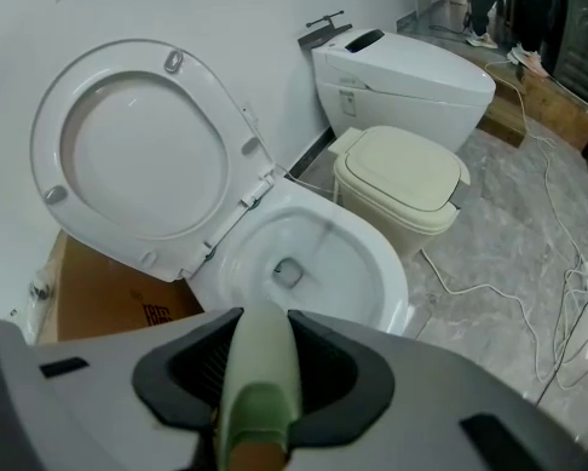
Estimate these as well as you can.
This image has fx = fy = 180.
As the crow flies, the handle at (259, 386) to the bowl at (396, 282) is 29.7 cm.
Looking through the camera, the spot at pixel (305, 87) is about 66.3 cm away.
The photo places the bowl at (396, 282) at a depth of 29.8 cm.
The spot at pixel (260, 91) appears at a camera distance of 53.2 cm.
